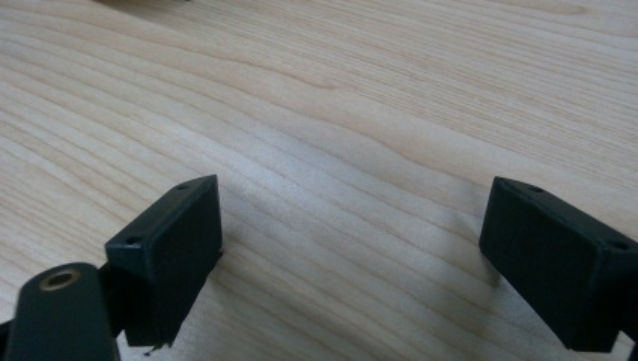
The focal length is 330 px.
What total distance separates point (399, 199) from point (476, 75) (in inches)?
2.64

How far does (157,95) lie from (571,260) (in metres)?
0.140

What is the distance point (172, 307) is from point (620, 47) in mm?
195

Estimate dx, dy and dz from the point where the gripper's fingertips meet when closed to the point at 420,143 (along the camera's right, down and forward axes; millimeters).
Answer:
(28, -20, 6)

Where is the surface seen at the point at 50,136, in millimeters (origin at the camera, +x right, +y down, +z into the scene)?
(-100, -16, 121)

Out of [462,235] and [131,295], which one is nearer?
[131,295]

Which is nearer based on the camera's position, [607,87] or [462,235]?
[462,235]

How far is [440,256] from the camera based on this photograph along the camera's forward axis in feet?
0.325

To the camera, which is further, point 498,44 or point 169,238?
point 498,44

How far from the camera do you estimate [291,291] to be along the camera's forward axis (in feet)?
0.310

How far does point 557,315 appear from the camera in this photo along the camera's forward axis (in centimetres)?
6.7

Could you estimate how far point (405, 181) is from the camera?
11.1cm

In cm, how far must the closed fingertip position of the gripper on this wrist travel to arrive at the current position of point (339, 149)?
1.8

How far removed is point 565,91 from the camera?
0.425 ft

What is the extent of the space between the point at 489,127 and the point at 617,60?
71 millimetres

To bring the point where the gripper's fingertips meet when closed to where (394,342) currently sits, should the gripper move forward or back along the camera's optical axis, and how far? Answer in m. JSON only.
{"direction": "back", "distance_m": 0.024}

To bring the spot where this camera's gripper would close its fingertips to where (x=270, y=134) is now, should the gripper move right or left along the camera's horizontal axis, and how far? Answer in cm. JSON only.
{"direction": "left", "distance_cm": 2.7}

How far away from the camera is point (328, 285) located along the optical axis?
9.5cm

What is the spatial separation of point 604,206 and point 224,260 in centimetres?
12.3

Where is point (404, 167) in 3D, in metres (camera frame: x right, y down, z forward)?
(0.030, -0.004, 0.113)

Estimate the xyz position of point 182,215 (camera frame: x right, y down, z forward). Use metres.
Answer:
(-0.029, 0.008, 0.070)

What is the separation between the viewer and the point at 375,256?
99 mm

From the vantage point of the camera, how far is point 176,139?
0.392 ft

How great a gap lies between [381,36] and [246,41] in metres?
0.060

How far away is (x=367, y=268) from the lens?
97 mm

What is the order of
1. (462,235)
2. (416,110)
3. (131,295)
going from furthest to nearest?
(416,110) > (462,235) > (131,295)

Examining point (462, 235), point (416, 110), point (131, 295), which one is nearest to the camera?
point (131, 295)
